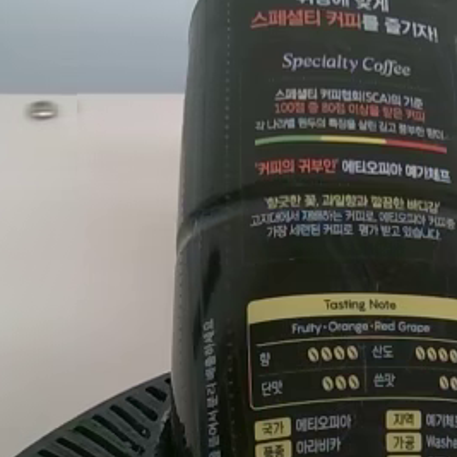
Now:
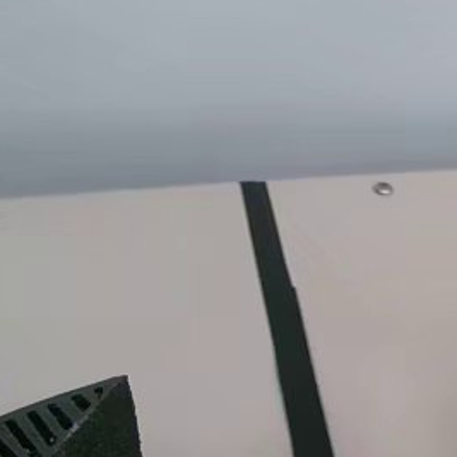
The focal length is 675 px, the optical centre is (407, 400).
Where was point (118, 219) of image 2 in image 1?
hidden
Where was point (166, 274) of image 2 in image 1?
hidden
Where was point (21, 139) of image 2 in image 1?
[97, 32]
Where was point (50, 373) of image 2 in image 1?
[123, 308]
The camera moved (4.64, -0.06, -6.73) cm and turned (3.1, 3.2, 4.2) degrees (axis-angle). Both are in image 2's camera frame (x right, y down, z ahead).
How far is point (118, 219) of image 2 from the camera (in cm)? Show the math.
Same point in image 1: hidden, so can't triangulate
Depth ≈ 42.3 cm
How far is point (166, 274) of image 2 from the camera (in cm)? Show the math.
Same point in image 1: hidden, so can't triangulate
Depth ≈ 39.5 cm
